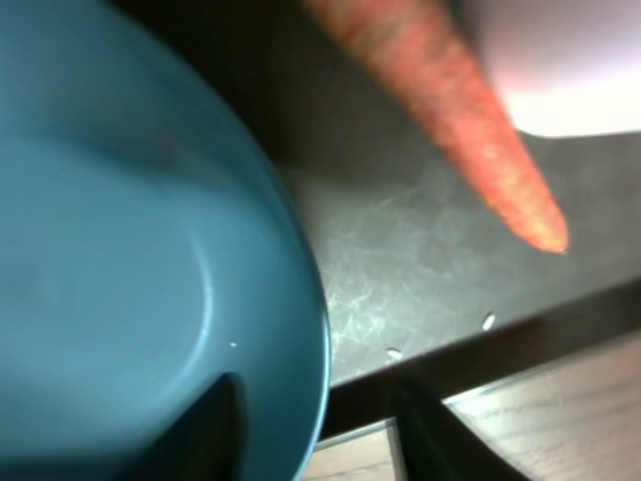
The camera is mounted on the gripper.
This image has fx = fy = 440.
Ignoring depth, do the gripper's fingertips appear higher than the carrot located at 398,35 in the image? no
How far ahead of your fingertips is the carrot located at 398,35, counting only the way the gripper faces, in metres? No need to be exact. approx. 0.06 m
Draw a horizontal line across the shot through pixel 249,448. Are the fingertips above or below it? above
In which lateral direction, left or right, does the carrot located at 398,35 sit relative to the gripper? right
